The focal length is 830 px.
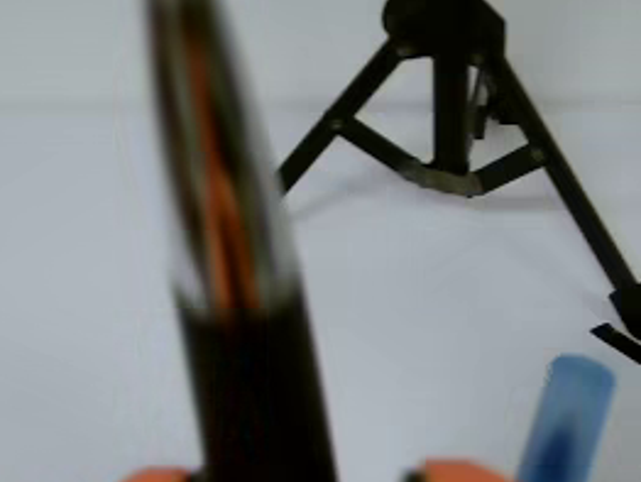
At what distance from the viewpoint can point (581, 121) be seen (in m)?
0.414

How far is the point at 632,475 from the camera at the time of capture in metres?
0.258

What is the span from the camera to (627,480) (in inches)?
10.08

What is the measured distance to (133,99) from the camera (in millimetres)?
458

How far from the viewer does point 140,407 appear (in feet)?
0.977

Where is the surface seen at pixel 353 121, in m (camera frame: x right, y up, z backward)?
(0.013, 0.047, -0.328)

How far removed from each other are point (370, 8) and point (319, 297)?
15.6 centimetres

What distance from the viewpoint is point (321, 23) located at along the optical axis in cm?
41.7

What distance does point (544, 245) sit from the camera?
1.137 ft

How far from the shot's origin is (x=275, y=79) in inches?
17.17

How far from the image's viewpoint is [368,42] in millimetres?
419

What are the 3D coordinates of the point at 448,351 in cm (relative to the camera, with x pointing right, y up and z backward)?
(4.7, -4.1, -30.5)

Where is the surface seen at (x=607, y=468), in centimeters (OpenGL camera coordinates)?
(9.0, -7.2, -26.1)

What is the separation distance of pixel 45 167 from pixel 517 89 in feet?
0.808

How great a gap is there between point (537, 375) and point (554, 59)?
180 millimetres

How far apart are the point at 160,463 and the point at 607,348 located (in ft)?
0.534

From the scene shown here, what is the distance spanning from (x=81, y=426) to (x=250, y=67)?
0.217m

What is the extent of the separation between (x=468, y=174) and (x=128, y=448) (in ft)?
0.551
